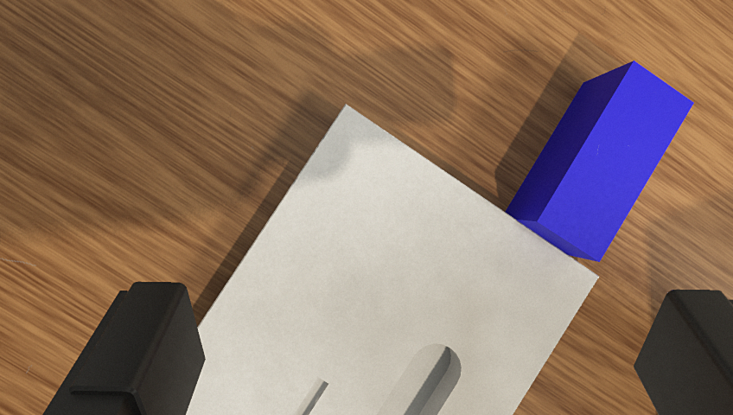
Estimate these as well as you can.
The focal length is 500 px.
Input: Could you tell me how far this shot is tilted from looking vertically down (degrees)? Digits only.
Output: 6
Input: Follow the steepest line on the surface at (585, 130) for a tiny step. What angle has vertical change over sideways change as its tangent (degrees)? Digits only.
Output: 90
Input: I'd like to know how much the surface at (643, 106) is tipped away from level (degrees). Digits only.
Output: 0
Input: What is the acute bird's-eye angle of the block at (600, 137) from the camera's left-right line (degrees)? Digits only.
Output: 58
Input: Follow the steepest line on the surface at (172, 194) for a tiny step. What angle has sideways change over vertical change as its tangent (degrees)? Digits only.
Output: 90
